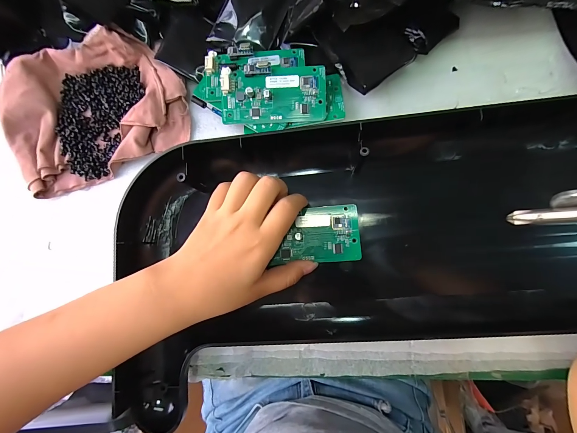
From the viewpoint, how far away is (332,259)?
0.223m

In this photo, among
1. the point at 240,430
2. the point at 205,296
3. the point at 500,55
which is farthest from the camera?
the point at 240,430

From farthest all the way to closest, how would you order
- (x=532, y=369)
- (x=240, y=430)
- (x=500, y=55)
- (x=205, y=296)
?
(x=240, y=430) → (x=500, y=55) → (x=532, y=369) → (x=205, y=296)

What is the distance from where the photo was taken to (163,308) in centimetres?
17.9

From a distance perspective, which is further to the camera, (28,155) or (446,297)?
(28,155)

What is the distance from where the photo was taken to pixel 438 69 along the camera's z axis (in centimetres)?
24.6

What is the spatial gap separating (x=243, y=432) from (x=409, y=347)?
29.8cm

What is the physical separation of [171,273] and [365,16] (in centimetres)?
24.9

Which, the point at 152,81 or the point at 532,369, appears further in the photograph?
the point at 152,81

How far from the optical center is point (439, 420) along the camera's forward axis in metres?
0.873

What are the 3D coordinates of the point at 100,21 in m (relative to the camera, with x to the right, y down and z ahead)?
(-0.176, -0.182, 0.248)

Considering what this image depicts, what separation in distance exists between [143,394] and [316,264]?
0.175 meters

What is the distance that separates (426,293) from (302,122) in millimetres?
180

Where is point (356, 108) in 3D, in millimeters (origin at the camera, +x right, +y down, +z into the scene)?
(64, -100, 248)

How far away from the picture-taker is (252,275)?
18.9 cm

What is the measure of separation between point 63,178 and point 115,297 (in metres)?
0.173

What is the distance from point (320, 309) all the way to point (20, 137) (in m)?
0.337

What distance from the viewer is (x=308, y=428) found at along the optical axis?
0.325 metres

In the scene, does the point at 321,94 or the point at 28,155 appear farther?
the point at 28,155

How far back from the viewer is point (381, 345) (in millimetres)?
223

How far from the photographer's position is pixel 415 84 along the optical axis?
0.810 ft

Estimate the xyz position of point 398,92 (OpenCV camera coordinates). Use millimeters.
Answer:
(102, -116, 248)

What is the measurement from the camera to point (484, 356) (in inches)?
8.48
